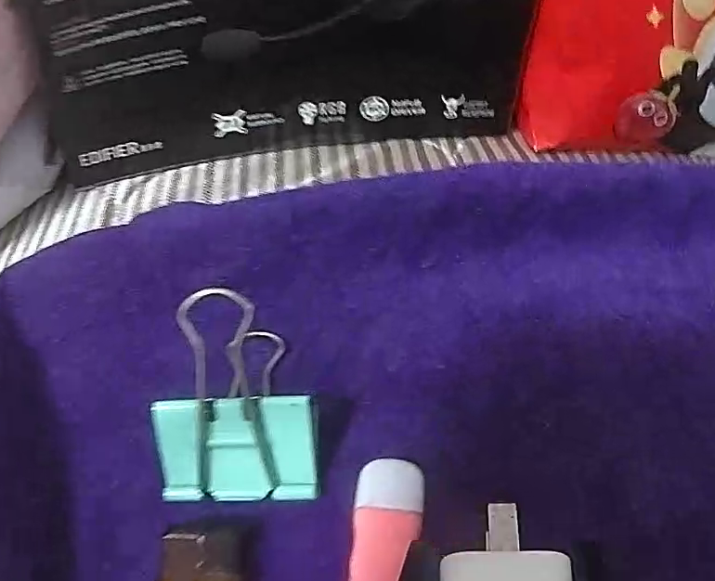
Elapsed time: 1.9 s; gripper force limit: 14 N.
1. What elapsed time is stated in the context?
The stated elapsed time is 1.9 s.
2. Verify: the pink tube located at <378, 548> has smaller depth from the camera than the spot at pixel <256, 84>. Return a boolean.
True
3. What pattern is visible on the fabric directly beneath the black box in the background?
The fabric has a pattern of light and dark stripes.
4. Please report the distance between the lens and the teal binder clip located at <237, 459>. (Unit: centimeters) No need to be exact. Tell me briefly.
I'd say 14 centimeters.
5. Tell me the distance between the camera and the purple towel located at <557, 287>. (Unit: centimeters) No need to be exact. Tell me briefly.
Its depth is about 19 centimeters.
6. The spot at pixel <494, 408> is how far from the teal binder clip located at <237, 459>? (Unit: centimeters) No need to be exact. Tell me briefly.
Straight line: 7 centimeters.
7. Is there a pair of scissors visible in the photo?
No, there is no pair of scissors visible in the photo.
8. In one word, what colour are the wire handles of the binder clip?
Silver
